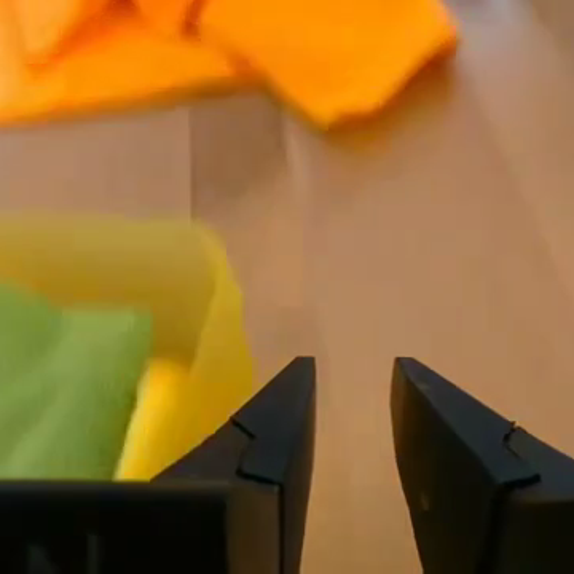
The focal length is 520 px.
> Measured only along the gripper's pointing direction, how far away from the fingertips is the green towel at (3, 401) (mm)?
About 58 millimetres along the axis.
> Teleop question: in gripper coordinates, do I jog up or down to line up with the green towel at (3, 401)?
It's down in the gripper's frame.
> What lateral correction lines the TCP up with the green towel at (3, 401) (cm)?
Close to 11.6 centimetres to the left.
